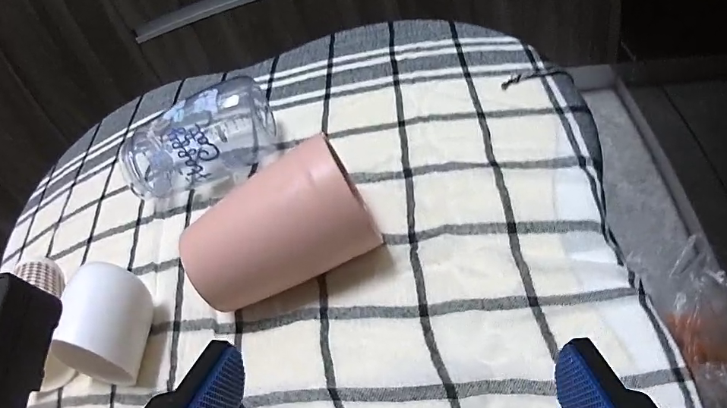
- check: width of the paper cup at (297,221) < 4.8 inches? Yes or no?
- yes
